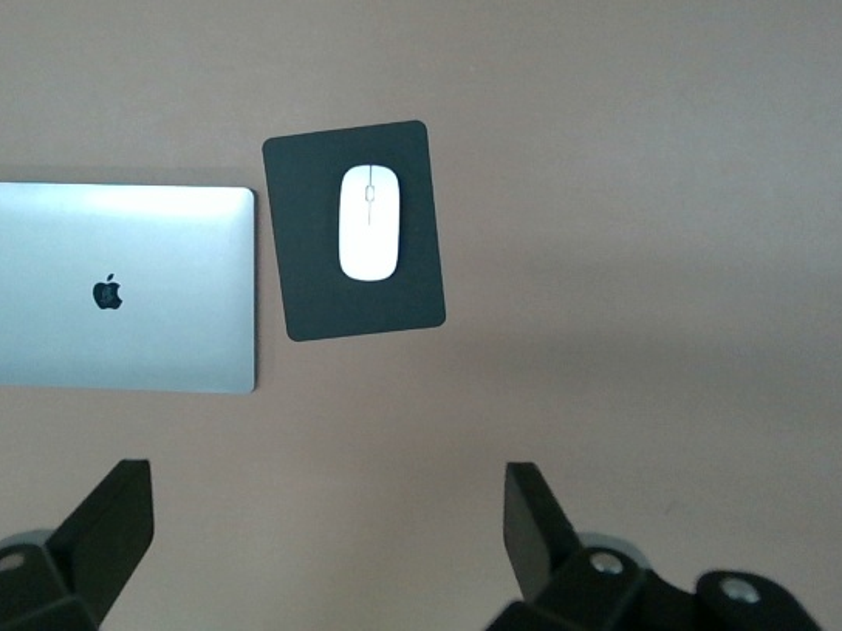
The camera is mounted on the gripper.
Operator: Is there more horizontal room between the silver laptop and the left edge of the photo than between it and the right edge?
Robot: no
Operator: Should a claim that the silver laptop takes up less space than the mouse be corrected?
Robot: yes
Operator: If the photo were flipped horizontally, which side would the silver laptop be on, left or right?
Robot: right
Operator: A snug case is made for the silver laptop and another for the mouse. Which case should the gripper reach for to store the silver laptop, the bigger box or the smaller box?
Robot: the bigger box
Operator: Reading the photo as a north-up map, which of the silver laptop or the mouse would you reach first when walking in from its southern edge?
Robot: the silver laptop
